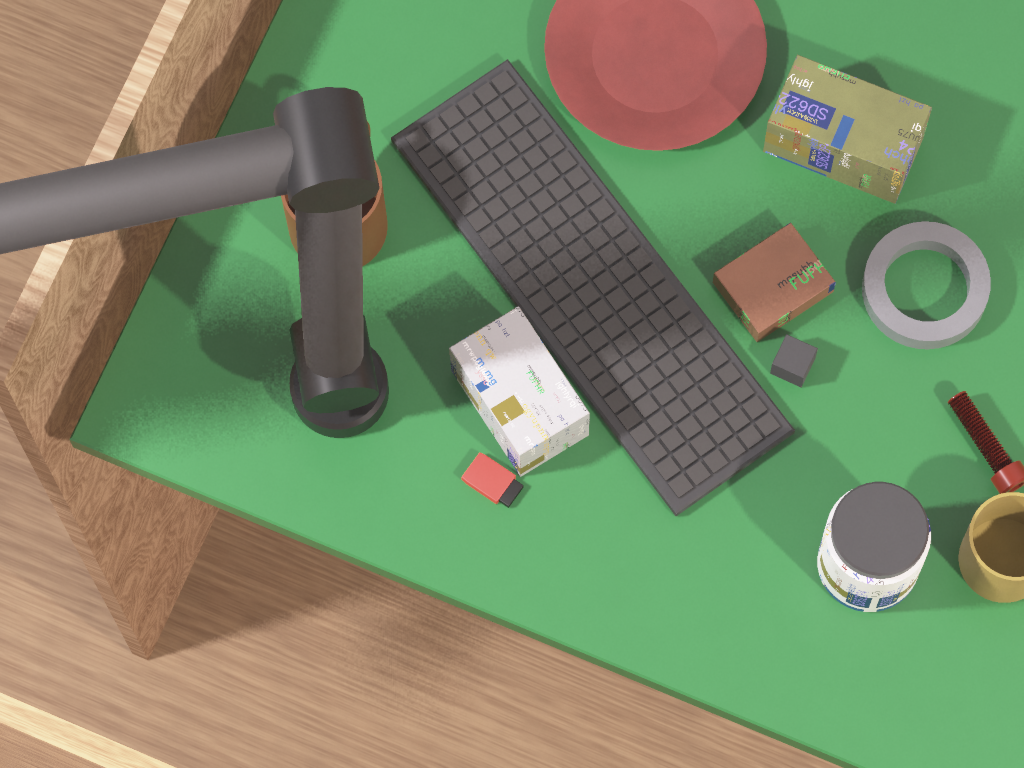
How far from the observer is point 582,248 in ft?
10.221

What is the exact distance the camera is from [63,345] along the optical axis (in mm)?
3074

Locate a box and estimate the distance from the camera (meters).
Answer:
[846,129], 3.083 meters

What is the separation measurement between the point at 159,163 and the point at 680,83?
0.781 metres

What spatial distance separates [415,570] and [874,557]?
40.9 cm

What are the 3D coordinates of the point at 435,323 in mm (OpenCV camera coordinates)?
(-68, -54, 3114)

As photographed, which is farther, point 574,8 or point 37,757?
point 574,8

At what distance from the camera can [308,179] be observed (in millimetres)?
2496

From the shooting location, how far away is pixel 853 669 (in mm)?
3018

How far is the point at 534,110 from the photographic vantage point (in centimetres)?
315.5

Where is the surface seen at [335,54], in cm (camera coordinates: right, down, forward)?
(-16.1, -30.1, 319.1)

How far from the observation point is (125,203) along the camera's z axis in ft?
8.258

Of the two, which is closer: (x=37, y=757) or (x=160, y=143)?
(x=37, y=757)

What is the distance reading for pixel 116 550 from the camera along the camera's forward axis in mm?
3595

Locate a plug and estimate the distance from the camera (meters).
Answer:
[492,480], 3.061 meters

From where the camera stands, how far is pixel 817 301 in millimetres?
3112

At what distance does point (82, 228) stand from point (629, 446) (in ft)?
2.291

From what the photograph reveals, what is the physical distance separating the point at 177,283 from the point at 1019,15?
80.6 centimetres
